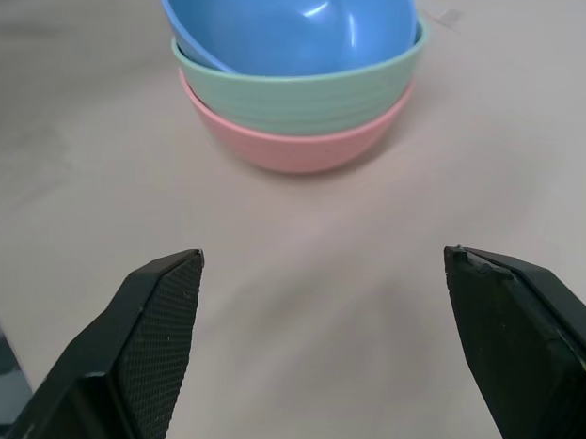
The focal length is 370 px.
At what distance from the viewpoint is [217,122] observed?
20.2 centimetres

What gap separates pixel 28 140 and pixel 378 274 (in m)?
0.253

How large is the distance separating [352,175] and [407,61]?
8.0cm

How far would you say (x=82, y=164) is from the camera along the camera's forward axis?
0.812 ft

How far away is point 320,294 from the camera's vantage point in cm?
20.1

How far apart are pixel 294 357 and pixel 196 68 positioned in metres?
0.150

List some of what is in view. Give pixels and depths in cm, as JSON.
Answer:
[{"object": "green bowl", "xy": [314, 96], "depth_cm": 17.7}, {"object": "pink bowl", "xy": [295, 144], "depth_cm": 19.5}]

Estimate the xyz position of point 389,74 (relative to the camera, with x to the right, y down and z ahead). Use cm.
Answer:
(4.8, -7.3, 18.5)

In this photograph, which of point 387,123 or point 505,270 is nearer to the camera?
point 505,270

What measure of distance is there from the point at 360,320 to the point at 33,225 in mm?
201

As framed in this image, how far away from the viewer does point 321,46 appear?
0.876 feet

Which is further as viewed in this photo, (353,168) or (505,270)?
(353,168)

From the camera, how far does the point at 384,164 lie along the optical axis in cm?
25.3

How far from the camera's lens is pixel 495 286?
0.075 m

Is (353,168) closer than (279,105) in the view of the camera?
No

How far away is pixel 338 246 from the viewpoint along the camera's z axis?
21.9cm

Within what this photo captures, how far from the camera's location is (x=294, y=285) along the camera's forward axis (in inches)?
8.03

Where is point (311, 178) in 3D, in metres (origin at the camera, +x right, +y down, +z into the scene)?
(0.012, -0.027, 0.245)
